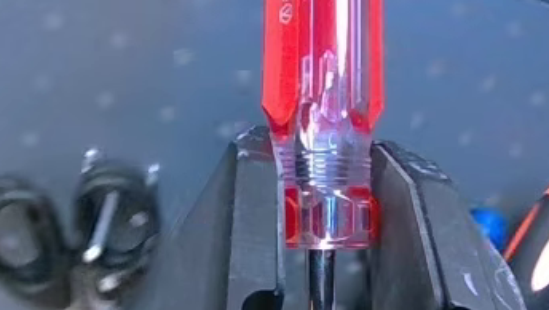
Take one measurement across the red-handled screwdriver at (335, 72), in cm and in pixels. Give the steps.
Real span: about 2.2 cm
Opposite edges: (264, 72), (382, 72)
Span in pixels = 382 - 264 = 118 px
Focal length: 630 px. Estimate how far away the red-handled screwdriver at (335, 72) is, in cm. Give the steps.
Depth = focal length * real span / span in pixels = 630 * 2.2 / 118 = 11.7 cm
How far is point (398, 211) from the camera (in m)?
0.104
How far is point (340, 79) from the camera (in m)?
0.115
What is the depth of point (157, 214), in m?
0.259
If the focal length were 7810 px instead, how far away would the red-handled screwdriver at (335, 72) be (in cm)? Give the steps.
Depth = focal length * real span / span in pixels = 7810 * 2.2 / 118 = 145.6 cm
